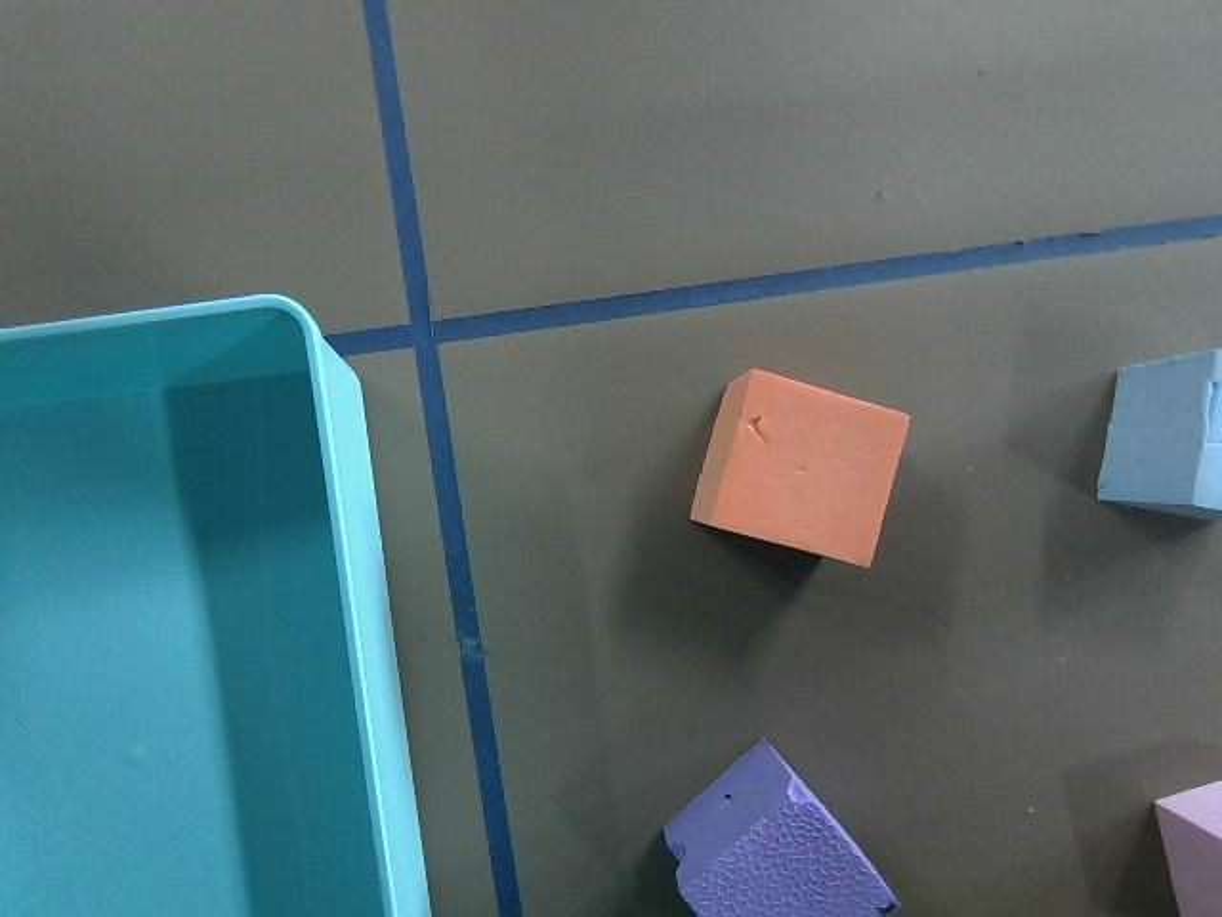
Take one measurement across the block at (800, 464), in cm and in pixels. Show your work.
Real span: about 5.9 cm
Endpoints: (779, 544), (820, 391)
Apparent span = sqrt((820 - 779)^2 + (544 - 391)^2) = 158 px
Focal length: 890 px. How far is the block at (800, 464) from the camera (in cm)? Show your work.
Depth = focal length * real span / apparent span = 890 * 5.9 / 158 = 33.2 cm
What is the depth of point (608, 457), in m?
0.384
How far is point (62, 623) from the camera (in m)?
0.366
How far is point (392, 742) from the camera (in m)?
0.329
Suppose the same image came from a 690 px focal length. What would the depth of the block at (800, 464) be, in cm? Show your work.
Depth = focal length * real span / apparent span = 690 * 5.9 / 158 = 25.8 cm
